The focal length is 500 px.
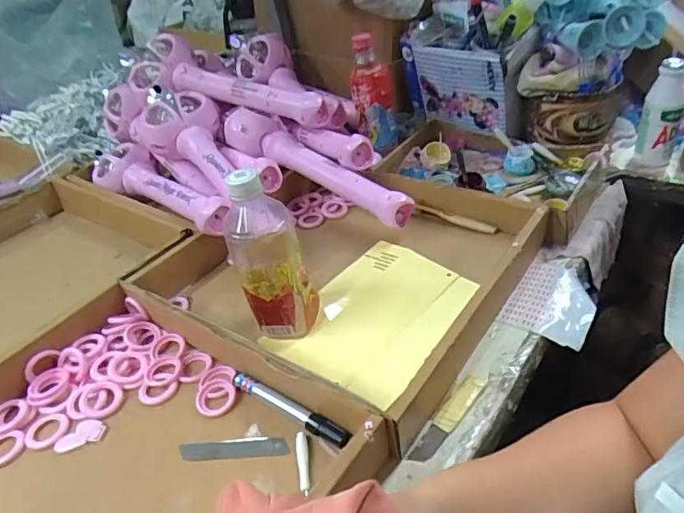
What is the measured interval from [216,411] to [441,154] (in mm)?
514

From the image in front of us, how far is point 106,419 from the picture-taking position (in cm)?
49.9

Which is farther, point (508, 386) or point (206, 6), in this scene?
point (206, 6)

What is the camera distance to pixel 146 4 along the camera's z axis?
1843 mm

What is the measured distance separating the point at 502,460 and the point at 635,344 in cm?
76.1

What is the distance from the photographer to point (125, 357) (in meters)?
0.55

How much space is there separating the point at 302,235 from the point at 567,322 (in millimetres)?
361

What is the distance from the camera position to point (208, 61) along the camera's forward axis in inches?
35.19

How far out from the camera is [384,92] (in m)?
0.76

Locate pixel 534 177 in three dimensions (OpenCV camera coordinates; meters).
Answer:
(0.288, -0.118, 0.726)

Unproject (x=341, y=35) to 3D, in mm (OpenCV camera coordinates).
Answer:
(0, -365, 829)

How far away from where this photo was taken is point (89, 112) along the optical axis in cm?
93.8

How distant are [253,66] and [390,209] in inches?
15.93

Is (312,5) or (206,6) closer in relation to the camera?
(312,5)

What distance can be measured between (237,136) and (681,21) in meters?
0.83

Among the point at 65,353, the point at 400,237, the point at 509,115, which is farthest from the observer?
the point at 509,115

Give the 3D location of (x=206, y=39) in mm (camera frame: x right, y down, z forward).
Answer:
(-368, -597, 1406)

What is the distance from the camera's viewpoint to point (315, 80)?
101.9 centimetres

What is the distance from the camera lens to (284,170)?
2.458 ft

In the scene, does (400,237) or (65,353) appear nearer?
(65,353)

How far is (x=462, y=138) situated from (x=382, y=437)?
1.905 ft

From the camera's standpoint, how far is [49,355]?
21.43 inches

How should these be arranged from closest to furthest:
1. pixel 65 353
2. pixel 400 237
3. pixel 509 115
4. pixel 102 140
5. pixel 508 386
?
pixel 508 386
pixel 65 353
pixel 400 237
pixel 509 115
pixel 102 140
